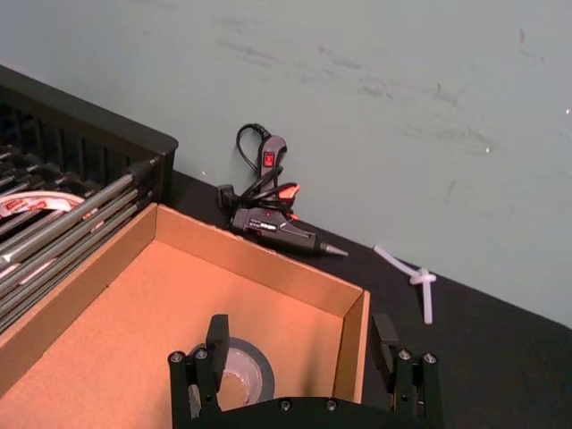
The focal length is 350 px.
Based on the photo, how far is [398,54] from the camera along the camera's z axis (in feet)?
0.970

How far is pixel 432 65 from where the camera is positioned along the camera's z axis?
29.3 cm

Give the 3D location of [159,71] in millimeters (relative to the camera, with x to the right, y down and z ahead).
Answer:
(-135, -156, 366)

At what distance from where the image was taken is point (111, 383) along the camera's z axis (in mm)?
220

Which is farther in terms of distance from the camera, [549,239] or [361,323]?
[549,239]

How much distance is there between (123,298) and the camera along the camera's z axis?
270 millimetres

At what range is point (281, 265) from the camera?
305 mm

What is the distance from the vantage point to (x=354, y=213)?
389 millimetres

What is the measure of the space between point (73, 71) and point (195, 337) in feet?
1.113

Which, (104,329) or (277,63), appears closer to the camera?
(104,329)

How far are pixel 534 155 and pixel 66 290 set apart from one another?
1.259 ft

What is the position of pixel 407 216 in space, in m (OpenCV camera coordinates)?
(0.127, -0.003, 0.374)

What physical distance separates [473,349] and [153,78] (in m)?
0.422

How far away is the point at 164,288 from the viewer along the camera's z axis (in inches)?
11.35

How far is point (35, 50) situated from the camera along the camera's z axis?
39.8 centimetres

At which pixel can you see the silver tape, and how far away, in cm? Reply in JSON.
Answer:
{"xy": [234, 366], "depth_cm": 24.3}

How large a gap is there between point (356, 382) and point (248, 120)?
26.5 cm
